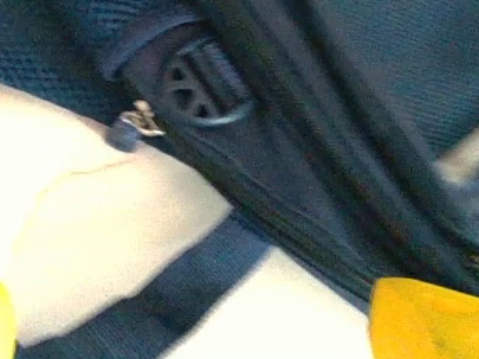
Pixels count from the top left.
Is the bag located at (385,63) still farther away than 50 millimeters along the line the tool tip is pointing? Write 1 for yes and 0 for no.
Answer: 1
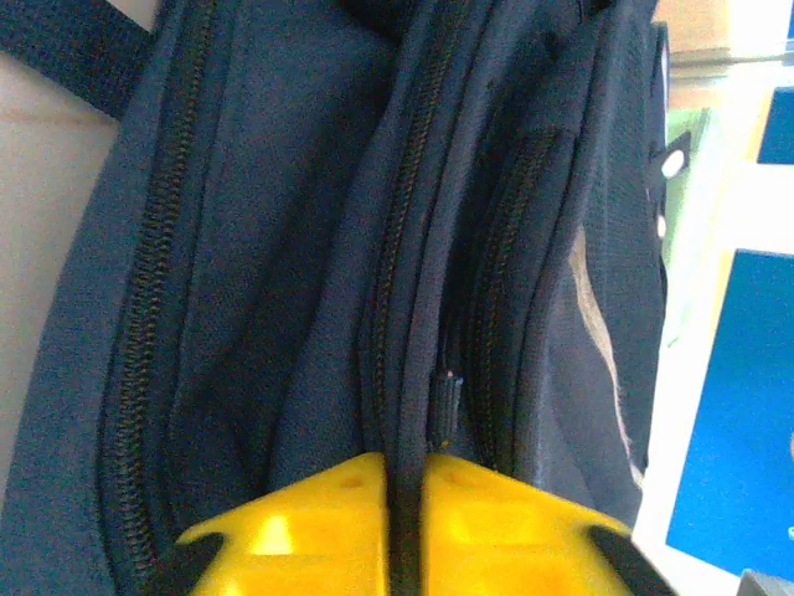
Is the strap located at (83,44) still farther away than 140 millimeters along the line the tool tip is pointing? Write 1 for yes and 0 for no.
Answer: 0
